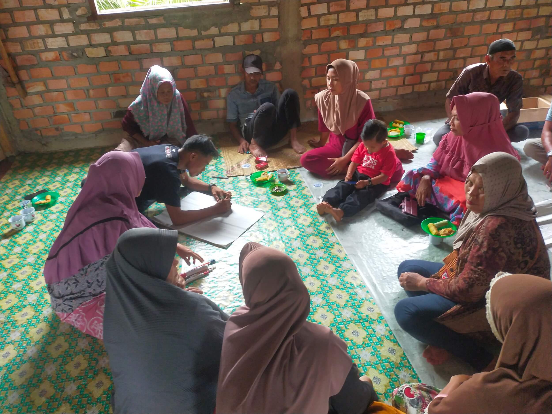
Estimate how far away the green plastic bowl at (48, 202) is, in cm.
322.5
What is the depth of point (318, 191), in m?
3.213
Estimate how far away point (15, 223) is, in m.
2.898
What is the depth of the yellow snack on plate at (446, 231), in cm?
249.2
